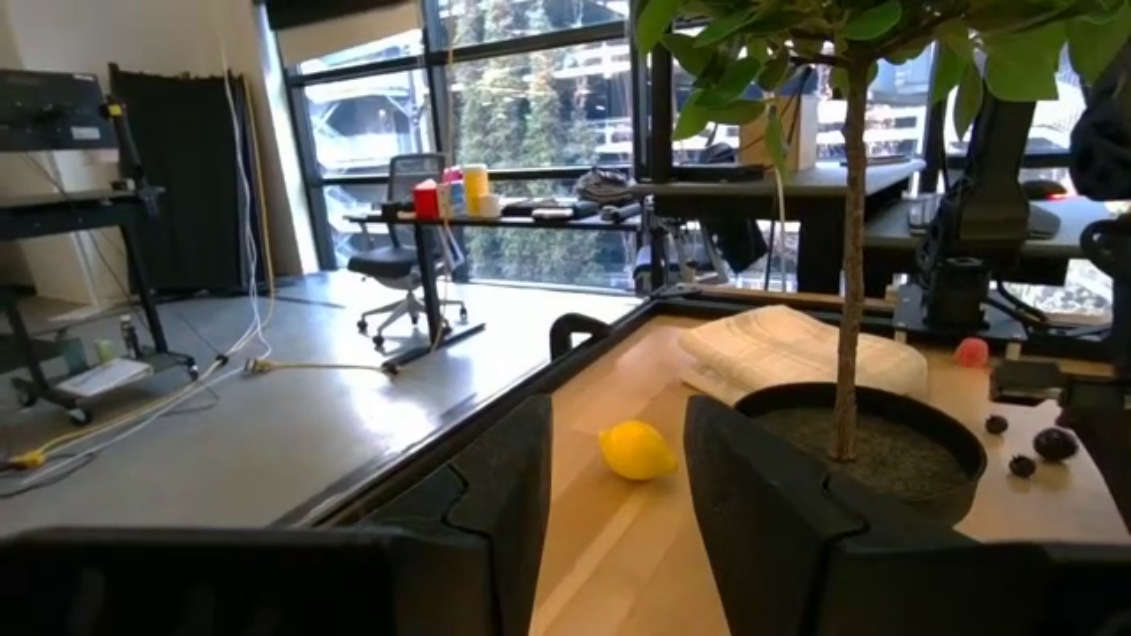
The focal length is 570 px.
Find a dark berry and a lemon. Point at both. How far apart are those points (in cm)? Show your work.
Dark berry: pixel (1054, 442), depth ≈ 42.5 cm
Lemon: pixel (633, 447), depth ≈ 42.3 cm
Gap across the image ≈ 31.7 cm
Depth gap = 42.5 - 42.3 = 0.2 cm
Total distance = sqrt(gap across the image^2 + depth gap^2) = sqrt(31.7^2 + 0.2^2) = 31.7 cm
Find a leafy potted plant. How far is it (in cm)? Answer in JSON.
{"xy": [999, 41], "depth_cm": 23.8}
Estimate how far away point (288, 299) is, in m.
4.225
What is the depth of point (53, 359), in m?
2.695
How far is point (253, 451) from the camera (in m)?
2.161
